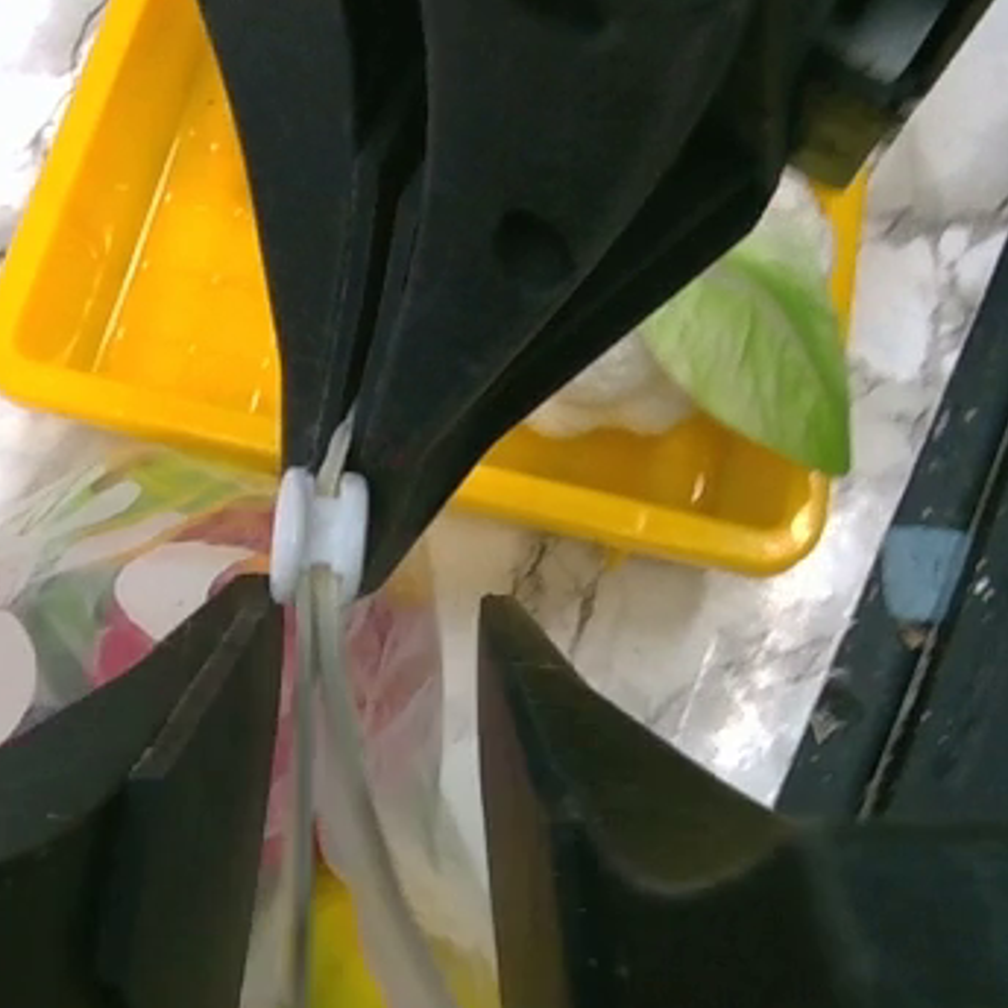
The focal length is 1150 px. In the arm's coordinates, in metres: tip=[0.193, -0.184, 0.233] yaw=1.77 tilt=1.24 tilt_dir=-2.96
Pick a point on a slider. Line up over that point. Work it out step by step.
Slider: pixel (317, 531)
Where the gripper would land: (383, 795)
Gap right in the image ≈ -0.006 m
Gap up in the image ≈ 0.007 m
Image right, in the arm's axes = (cos(yaw), sin(yaw)) = (cos(1.77), sin(1.77)) = (-0.198, 0.980)
Image up, in the arm's axes = (-sin(yaw), cos(yaw)) = (-0.980, -0.198)
Move = gap right × image right + gap up × image up = -0.006 × (-0.198, 0.980) + 0.007 × (-0.980, -0.198) = (-0.006, -0.007) m
Goal = tip + move = (0.193, -0.184) + (-0.006, -0.007) = (0.187, -0.191) m
Length of the move = √((-0.006)² + (-0.007)²) = 0.009 m
Lined up already (within 0.02 m)? 0.009 < 0.02, so yes
